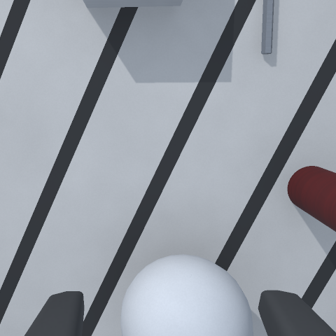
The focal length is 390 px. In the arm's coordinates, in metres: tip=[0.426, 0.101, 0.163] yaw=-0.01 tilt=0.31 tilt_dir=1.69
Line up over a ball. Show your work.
Ball: at (185, 300)
Spot straight below the gripper: (149, 175)
Gap right in the picture ≈ 0.014 m
Gap up in the picture ≈ -0.047 m
Picture right, in the arm's axes = (cos(yaw), sin(yaw)) = (cos(-0.01), sin(-0.01)) = (1.000, -0.010)
Picture up, in the arm's axes = (-sin(yaw), cos(yaw)) = (0.010, 1.000)
Move = gap right · picture right + gap up · picture up = 0.014 · (1.000, -0.010) + (-0.047) · (0.010, 1.000) = (0.014, -0.047) m
Goal = tip + move = (0.426, 0.101) + (0.014, -0.047) = (0.440, 0.054) m
Length of the move = √(0.014² + (-0.047)²) = 0.049 m
Lined up to begin with (within 0.02 m)? 0.049 ≥ 0.02, so no
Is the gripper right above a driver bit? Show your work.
Driver bit: at (267, 26)
Spot straight below the gripper: (149, 175)
Gap right in the picture ≈ 0.061 m
Gap up in the picture ≈ 0.079 m
Picture right, in the arm's axes = (cos(yaw), sin(yaw)) = (cos(-0.01), sin(-0.01)) = (1.000, -0.010)
Picture up, in the arm's axes = (-sin(yaw), cos(yaw)) = (0.010, 1.000)
Move = gap right · picture right + gap up · picture up = 0.061 · (1.000, -0.010) + 0.079 · (0.010, 1.000) = (0.062, 0.078) m
Goal = tip + move = (0.426, 0.101) + (0.062, 0.078) = (0.488, 0.179) m
Length of the move = √(0.062² + 0.078²) = 0.100 m
Lined up (within 0.02 m)? 0.100 ≥ 0.02, so no
